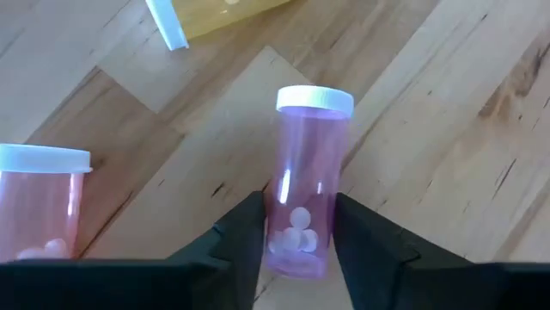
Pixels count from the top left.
**More than 7 inches between the camera and the salmon bottle near (x=39, y=207)? Reply YES or NO.**
NO

**More than 8 inches between the camera and the pink bottle near (x=302, y=181)? Reply YES or NO.**
NO

**More than 5 inches between the camera and the spot at (x=157, y=93)? Reply YES or NO.**
NO

**More than 10 inches between the camera and the spot at (x=442, y=69)? Reply YES or NO.**
NO

**More than 2 inches between the camera and the spot at (x=434, y=52)? Reply YES or NO.**
YES

**More than 2 inches between the camera and the spot at (x=325, y=28)? Reply YES or NO.**
YES

**Is the spot at (x=87, y=89) more than 8.9 inches from where the picture was taken? Reply YES or NO.**
NO

**Need to know the nearer one: the spot at (x=393, y=245) or the spot at (x=306, y=29).**
the spot at (x=393, y=245)

